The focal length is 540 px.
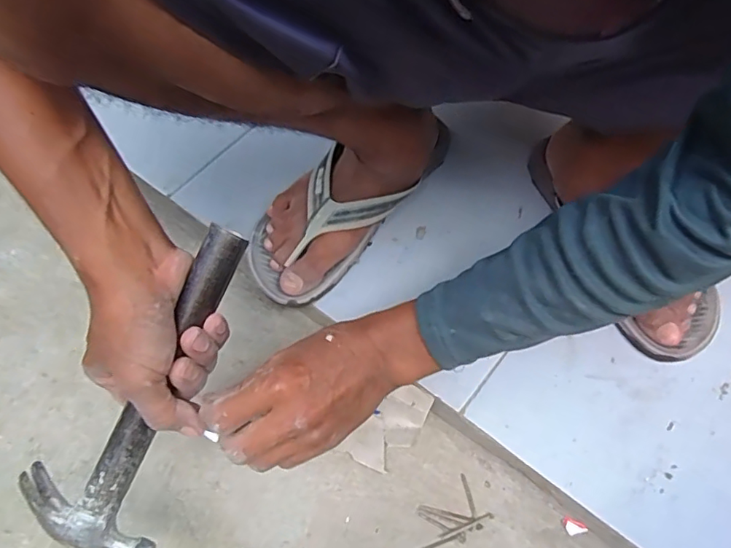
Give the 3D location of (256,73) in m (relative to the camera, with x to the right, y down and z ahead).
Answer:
(-0.055, -0.103, 0.296)

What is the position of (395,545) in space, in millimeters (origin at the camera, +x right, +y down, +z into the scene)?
(28, 243, 459)

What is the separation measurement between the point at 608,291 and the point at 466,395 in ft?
0.729

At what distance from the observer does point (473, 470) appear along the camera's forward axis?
487mm

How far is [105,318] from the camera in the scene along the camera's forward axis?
0.337 metres

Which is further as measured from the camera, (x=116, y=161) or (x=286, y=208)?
(x=286, y=208)

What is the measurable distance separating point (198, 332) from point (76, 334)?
0.308 m

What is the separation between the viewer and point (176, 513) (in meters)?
0.485

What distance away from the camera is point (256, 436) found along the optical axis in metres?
0.340

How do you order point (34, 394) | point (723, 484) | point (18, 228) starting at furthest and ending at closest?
point (18, 228) → point (34, 394) → point (723, 484)

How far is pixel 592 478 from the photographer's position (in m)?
0.443

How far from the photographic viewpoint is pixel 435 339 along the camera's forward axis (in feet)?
1.146

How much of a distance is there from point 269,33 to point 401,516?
397 mm

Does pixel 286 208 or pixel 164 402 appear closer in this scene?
pixel 164 402

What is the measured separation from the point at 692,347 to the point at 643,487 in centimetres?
14.4

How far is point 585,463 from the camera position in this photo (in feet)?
1.480

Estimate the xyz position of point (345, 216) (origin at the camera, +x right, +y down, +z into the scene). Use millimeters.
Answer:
(-18, -54, 535)

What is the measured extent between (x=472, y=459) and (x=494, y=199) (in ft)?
0.940

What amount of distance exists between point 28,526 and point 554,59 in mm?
589

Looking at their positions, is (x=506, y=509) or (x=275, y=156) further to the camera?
(x=275, y=156)

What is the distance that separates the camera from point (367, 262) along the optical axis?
57.1cm

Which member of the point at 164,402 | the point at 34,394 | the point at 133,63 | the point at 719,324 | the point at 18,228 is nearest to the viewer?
the point at 133,63

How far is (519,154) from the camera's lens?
617 millimetres
